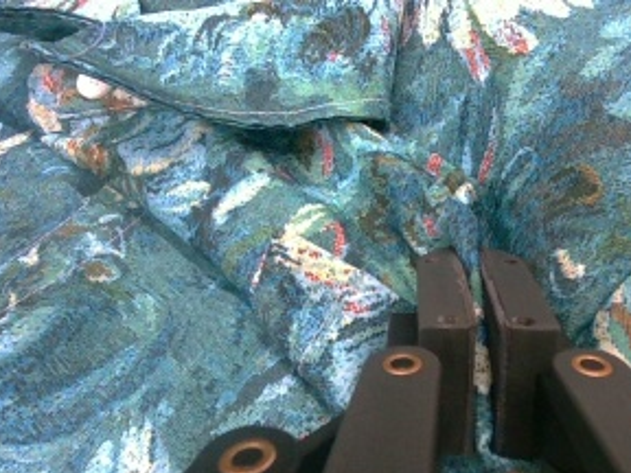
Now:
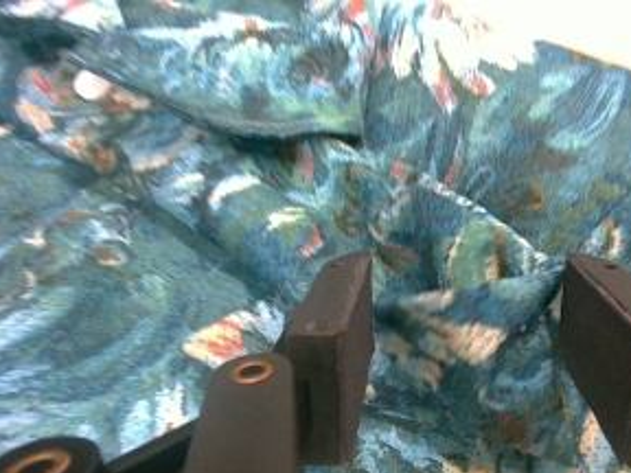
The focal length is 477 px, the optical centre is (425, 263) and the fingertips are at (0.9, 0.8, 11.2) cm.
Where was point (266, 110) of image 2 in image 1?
[273, 96]
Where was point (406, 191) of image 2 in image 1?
[449, 196]
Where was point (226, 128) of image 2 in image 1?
[224, 120]
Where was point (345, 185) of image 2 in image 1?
[371, 179]
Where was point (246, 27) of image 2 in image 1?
[253, 1]
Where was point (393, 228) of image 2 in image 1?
[434, 237]
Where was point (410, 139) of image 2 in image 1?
[442, 120]
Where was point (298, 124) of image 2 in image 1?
[309, 110]
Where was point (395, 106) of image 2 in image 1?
[424, 81]
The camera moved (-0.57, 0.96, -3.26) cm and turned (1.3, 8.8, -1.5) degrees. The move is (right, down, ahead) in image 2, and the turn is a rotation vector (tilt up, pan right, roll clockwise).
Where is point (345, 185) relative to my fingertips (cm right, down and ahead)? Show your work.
Match in image 1: (371, 179)
Lens distortion: small
With the camera's turn undone = (371, 179) rotated by (-1.3, -8.8, 1.5) degrees = (297, 185)
Parallax in x = 297 - 345 = -48 px
Pixels from centre = 297 - 425 = -128 px
Depth = (focal length · move right - pixels from centre · move ahead) / parallax = (477 · (-0.57) - (-128) · (-3.26)) / (-48) = (-271.89 - 417.28) / (-48) = -689.17 / (-48) = 14.4 cm
Right of the camera = (x - centre x) · depth / focal length = (345 - 425) · 14.4 / 477 = -2.4 cm
Down from the camera = (y - centre y) · depth / focal length = (185 - 263) · 14.4 / 477 = -2.4 cm
From the fingertips = (right, down, depth) - fingertips = (-2.4, -2.4, 14.4) - (0.9, 0.8, 11.2) = (-3.3, -3.2, 3.2) cm
Would closing now pinch that exact spot? no
